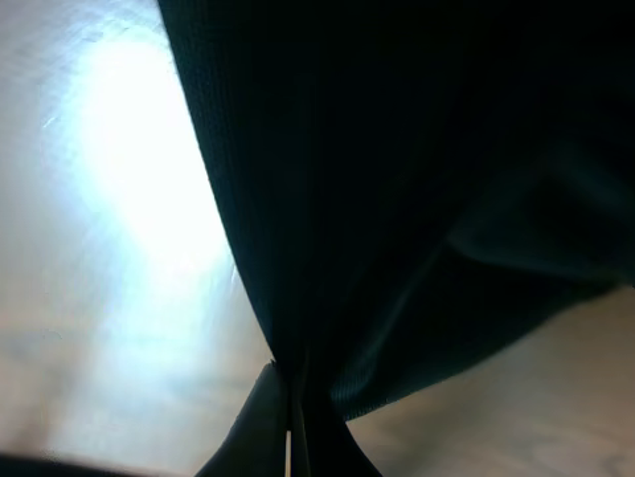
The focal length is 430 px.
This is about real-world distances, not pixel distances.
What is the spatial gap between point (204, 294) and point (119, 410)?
135 mm

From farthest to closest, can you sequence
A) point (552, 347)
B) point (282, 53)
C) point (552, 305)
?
1. point (552, 347)
2. point (552, 305)
3. point (282, 53)

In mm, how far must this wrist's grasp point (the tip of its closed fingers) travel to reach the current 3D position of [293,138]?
83

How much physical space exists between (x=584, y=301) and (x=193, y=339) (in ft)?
0.620

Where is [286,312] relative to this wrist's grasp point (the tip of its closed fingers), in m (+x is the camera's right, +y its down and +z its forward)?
(-0.007, -0.002, 0.094)

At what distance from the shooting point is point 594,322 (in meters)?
0.215

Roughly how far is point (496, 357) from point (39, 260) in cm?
23.0

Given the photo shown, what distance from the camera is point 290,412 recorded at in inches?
2.93

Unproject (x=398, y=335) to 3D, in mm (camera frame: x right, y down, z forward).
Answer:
(40, 48, 215)

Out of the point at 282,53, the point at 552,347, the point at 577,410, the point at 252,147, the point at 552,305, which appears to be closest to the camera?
the point at 282,53

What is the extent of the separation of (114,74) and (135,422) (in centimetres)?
24.0

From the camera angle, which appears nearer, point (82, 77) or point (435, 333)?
point (82, 77)

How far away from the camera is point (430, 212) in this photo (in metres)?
0.166

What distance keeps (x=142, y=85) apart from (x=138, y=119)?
0.041 feet

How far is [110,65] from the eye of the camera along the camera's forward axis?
126 mm

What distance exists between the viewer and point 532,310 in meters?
0.208

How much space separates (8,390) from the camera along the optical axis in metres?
0.253

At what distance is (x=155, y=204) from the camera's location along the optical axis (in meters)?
0.161

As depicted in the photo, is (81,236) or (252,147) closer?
(252,147)

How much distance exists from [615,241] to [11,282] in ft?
0.859

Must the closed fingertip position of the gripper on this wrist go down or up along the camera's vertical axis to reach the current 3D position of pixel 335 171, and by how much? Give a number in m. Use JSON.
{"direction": "up", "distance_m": 0.058}

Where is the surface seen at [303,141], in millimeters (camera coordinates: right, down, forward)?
(-5, -32, 143)

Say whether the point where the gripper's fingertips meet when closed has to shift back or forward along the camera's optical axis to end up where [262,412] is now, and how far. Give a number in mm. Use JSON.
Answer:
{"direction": "back", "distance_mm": 26}

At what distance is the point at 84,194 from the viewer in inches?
6.18

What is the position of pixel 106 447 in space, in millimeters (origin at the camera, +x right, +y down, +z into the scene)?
(-157, 155, 309)

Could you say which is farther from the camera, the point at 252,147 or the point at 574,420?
the point at 574,420

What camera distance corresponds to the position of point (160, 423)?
0.283 metres
